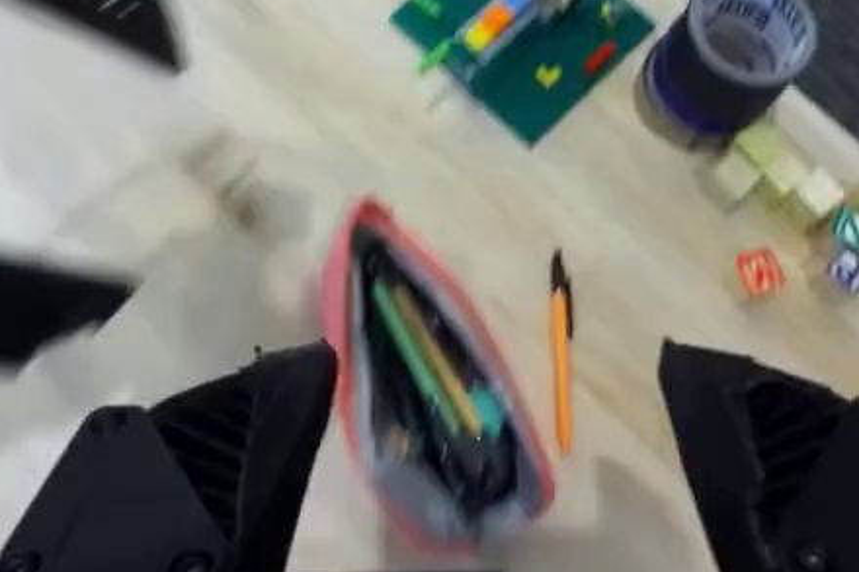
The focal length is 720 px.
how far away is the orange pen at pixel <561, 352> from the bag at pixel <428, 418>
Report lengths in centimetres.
11.0 cm
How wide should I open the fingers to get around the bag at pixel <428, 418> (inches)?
4.0 in
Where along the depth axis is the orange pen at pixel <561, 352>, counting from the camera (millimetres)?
516 mm
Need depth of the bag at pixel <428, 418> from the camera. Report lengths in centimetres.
47.1 cm
